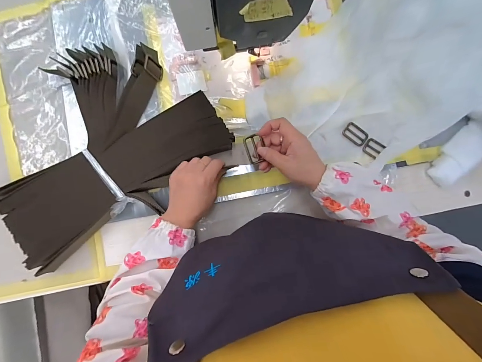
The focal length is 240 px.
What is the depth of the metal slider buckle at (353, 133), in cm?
43.0
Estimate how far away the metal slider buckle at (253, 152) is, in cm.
35.3
